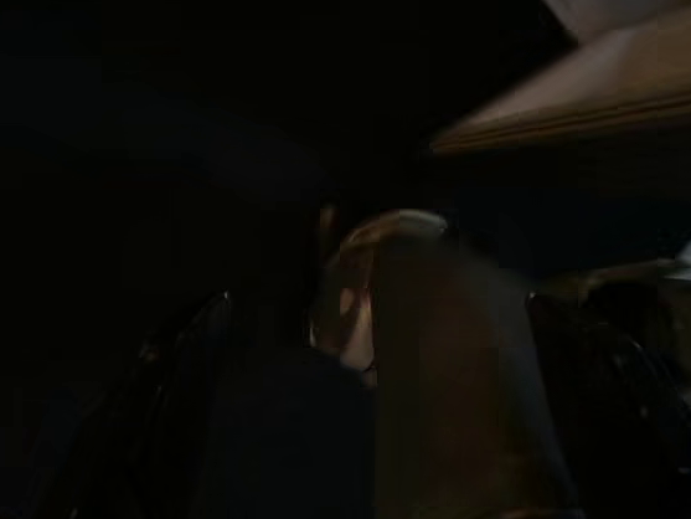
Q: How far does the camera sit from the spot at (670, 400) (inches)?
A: Roughly 2.9 in from the viewpoint.
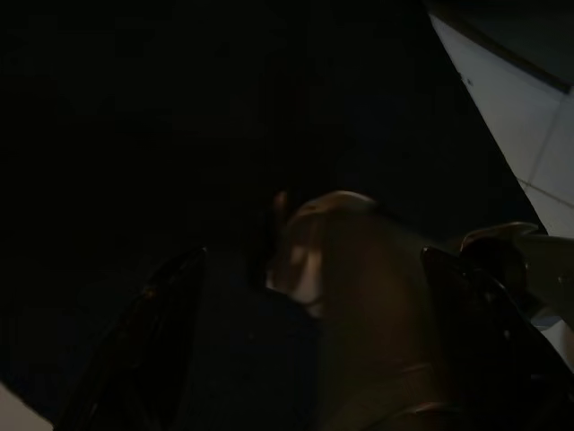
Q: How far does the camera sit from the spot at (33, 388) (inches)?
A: Roughly 22.1 in from the viewpoint.
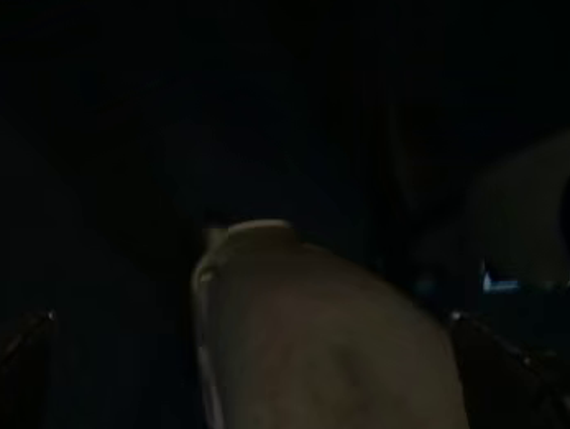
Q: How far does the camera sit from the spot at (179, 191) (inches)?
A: Roughly 23.1 in from the viewpoint.
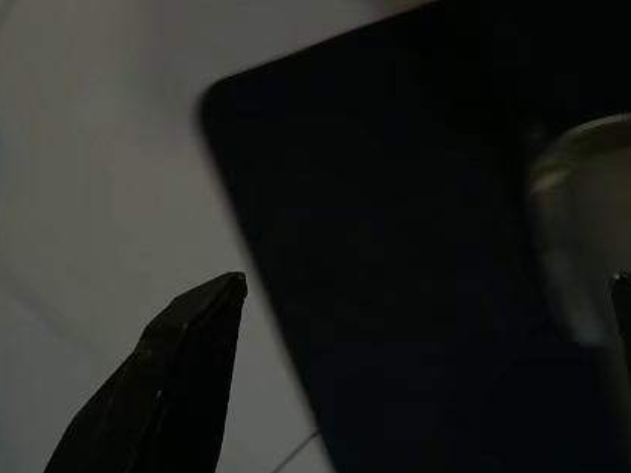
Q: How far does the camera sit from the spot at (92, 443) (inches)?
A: Roughly 2.8 in from the viewpoint.
